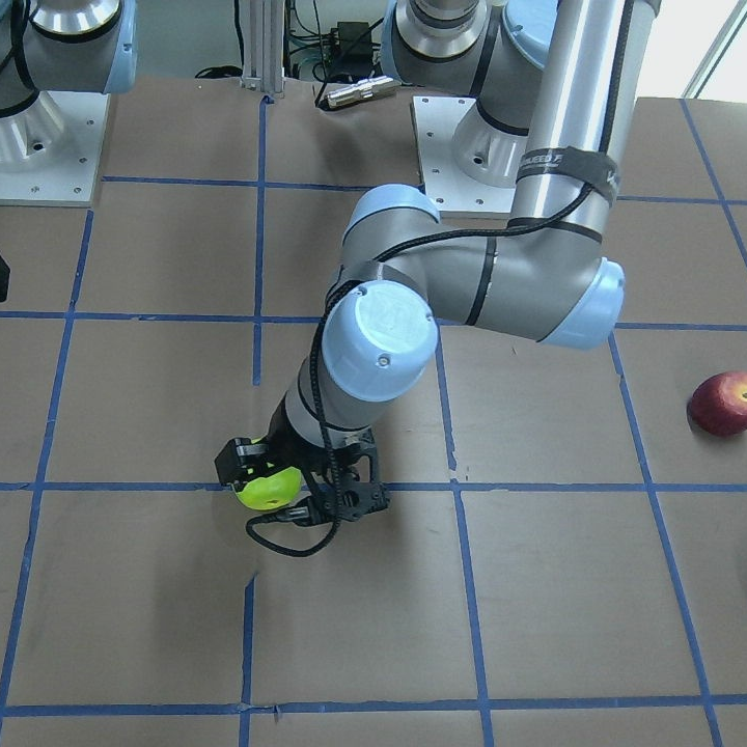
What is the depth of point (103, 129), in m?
1.128
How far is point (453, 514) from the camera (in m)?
0.848
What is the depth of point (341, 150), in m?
1.133
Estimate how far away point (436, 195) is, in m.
1.082
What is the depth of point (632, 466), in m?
0.888
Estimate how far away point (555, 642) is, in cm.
77.9
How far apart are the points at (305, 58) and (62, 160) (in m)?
1.414
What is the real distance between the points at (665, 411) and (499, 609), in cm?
35.4
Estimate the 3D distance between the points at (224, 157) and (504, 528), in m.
0.685
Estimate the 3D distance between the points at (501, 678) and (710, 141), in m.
0.941
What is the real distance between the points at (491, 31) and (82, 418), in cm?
72.1
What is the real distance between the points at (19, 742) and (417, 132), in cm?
98.4
